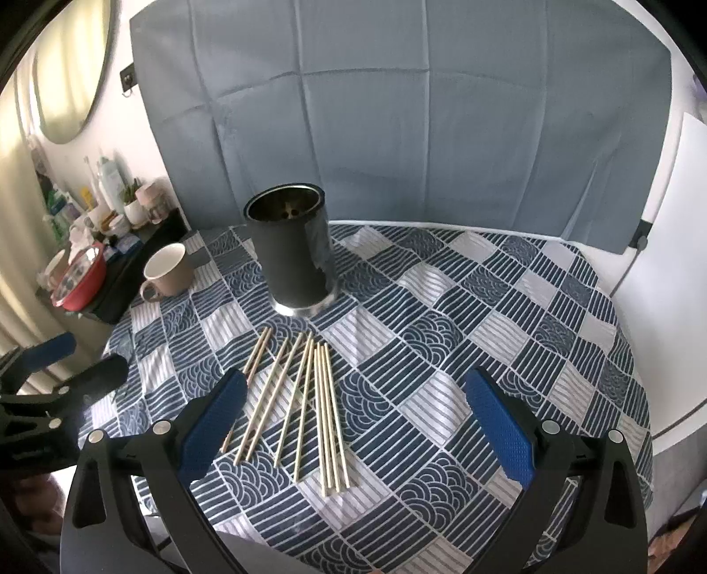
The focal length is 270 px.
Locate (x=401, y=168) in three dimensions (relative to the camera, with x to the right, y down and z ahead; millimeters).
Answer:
(90, -230, 453)

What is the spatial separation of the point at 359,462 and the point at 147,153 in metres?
0.768

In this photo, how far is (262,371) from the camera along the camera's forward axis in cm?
34.7

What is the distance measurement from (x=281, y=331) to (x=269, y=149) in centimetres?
34.2

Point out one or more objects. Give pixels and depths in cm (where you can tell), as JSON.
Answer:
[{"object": "blue patterned tablecloth", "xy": [464, 335], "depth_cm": 36.4}, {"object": "beige mug", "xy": [170, 269]}, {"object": "tall black cylindrical holder", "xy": [291, 256], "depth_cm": 33.3}]

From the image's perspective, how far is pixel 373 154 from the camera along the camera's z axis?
1.442 ft

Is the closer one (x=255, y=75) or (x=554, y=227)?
(x=255, y=75)

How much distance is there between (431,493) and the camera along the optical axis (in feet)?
0.742

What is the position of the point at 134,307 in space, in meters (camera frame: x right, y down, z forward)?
(-0.464, 0.028, 0.444)

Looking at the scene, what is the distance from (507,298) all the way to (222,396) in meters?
0.440

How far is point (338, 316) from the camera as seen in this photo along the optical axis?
402mm

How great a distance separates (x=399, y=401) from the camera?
0.309 metres

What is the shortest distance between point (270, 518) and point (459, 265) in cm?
47.7

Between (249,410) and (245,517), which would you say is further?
(249,410)

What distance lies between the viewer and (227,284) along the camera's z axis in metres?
0.466

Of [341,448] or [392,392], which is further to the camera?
[392,392]

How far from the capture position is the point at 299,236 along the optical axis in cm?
31.5

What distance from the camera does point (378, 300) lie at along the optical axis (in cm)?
41.9
